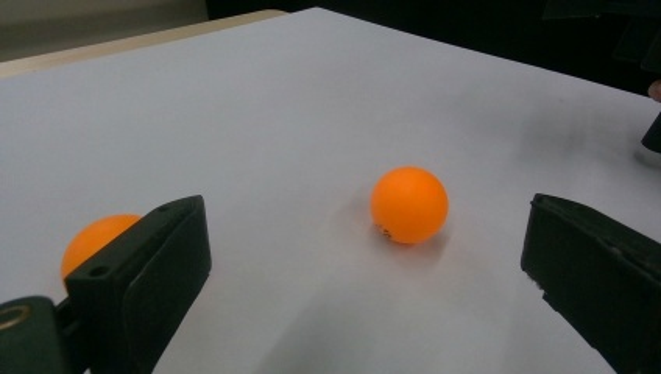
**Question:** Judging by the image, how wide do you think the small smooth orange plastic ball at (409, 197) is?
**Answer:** 0.038 m.

